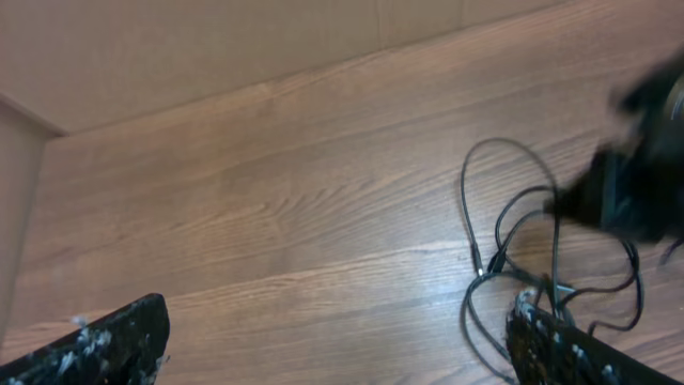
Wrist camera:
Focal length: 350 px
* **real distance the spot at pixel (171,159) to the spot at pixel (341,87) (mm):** 345
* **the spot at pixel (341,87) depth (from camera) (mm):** 639
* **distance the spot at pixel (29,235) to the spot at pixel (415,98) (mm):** 753
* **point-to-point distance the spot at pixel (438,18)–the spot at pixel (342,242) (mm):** 429
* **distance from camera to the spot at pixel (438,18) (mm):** 614
